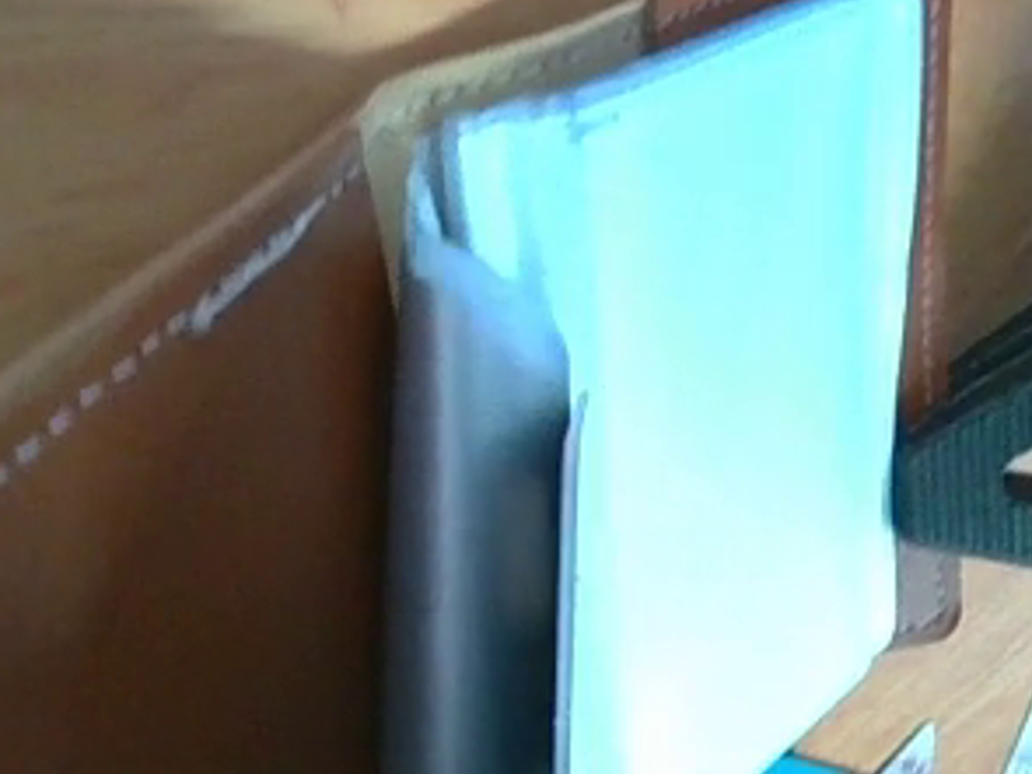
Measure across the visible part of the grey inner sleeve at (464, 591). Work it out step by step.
Physical size: about 1.5 cm
Opposite edges: (388, 589), (556, 594)
Apparent size = sqrt((556 - 388)^2 + (594 - 589)^2) = 168 px
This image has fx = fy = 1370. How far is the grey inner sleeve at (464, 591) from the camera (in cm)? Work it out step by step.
Depth = focal length * physical size / apparent size = 1370 * 1.5 / 168 = 12.2 cm
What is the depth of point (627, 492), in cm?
13.8
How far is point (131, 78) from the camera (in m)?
0.097
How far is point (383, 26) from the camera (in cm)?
11.3
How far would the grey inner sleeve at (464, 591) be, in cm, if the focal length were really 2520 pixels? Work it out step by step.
Depth = focal length * physical size / apparent size = 2520 * 1.5 / 168 = 22.5 cm
